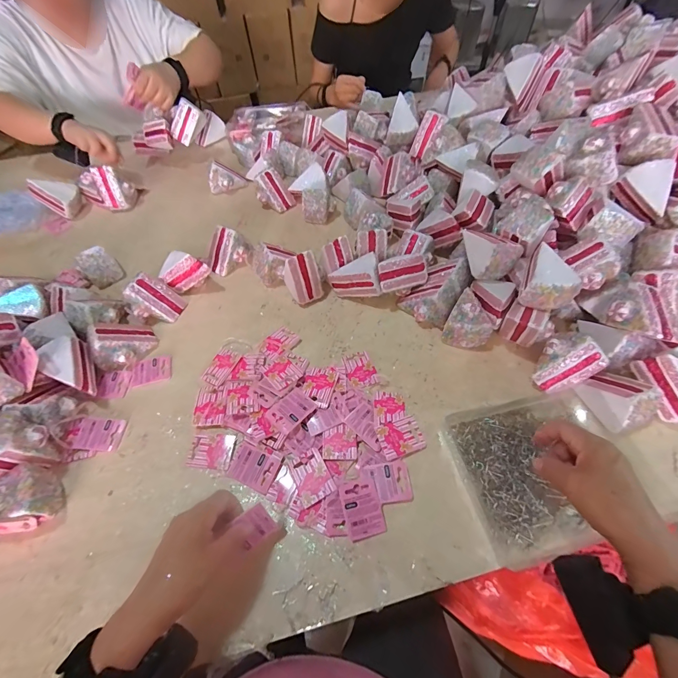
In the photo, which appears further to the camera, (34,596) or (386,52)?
(386,52)

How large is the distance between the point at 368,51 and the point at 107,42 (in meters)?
0.812

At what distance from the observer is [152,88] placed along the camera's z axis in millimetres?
824

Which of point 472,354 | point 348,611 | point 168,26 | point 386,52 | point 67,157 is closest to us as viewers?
point 348,611

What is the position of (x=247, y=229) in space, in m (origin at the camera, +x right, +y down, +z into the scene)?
(-0.205, -0.244, 0.729)

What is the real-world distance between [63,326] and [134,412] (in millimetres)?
195

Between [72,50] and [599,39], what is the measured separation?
1.417 metres

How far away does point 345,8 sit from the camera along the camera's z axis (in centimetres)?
102.5

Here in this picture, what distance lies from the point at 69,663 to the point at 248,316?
17.58 inches

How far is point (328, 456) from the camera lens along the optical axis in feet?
1.457

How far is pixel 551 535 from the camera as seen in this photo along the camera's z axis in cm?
38.5

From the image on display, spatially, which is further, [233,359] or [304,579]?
[233,359]

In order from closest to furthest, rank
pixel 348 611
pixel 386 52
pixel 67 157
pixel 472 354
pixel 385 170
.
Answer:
1. pixel 348 611
2. pixel 472 354
3. pixel 385 170
4. pixel 67 157
5. pixel 386 52

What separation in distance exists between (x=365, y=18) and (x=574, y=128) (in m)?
0.881

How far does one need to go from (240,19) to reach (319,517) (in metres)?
2.610

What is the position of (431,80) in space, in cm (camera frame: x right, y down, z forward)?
(34.4, -95.8, 121.3)

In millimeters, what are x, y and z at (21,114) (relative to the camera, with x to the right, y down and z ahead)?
(-853, -603, 880)

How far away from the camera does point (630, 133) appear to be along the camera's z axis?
0.558m

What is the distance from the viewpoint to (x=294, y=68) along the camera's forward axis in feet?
6.943

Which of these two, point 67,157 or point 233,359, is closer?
point 233,359

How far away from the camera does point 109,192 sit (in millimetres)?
767

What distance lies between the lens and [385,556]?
38.6cm

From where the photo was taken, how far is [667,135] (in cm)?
52.4
